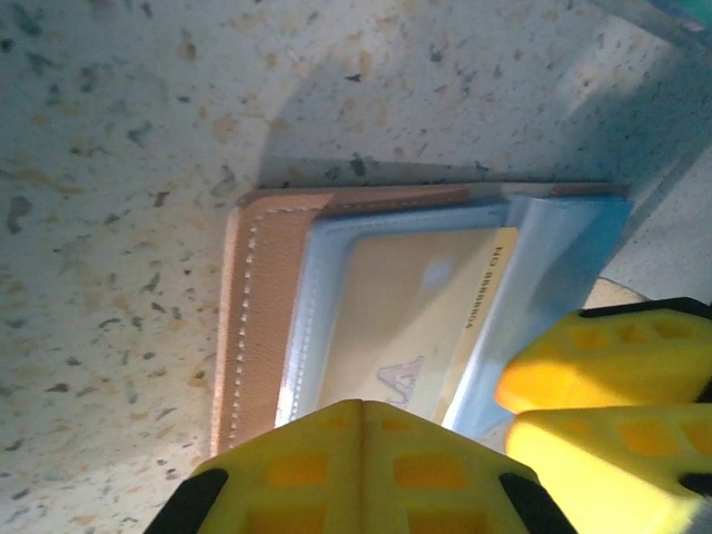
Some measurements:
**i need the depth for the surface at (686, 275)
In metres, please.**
0.342 metres

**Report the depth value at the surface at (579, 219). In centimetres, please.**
14.2 centimetres

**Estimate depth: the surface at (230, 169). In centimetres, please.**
6.9 centimetres

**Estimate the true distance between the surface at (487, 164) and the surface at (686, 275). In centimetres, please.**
32.8 centimetres

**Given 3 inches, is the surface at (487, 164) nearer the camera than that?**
No

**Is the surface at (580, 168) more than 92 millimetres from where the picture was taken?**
Yes

